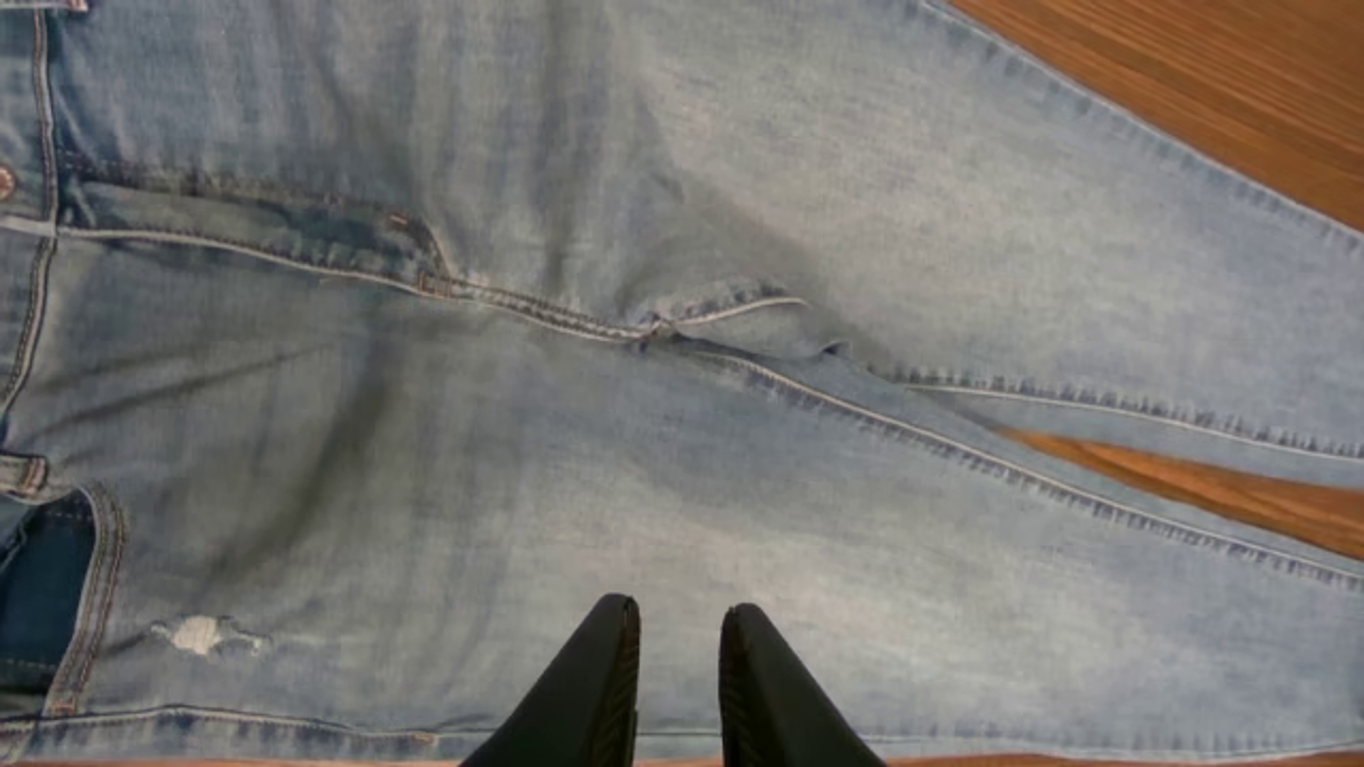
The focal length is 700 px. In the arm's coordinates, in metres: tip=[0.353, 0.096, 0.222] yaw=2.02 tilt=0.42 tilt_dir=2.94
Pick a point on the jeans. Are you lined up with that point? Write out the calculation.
Jeans: pixel (542, 305)
Spot straight below the gripper: (550, 397)
Error right in the image ≈ -0.003 m
Error up in the image ≈ 0.042 m
Image right, in the arm's axes = (cos(yaw), sin(yaw)) = (cos(2.02), sin(2.02)) = (-0.434, 0.901)
Image up, in the arm's axes = (-sin(yaw), cos(yaw)) = (-0.901, -0.434)
Move = error right × image right + error up × image up = -0.003 × (-0.434, 0.901) + 0.042 × (-0.901, -0.434) = (-0.037, -0.021) m
Goal = tip + move = (0.353, 0.096) + (-0.037, -0.021) = (0.316, 0.075) m
Distance to move = √((-0.037)² + (-0.021)²) = 0.043 m
Lined up (within 0.02 m)? 0.043 ≥ 0.02, so no
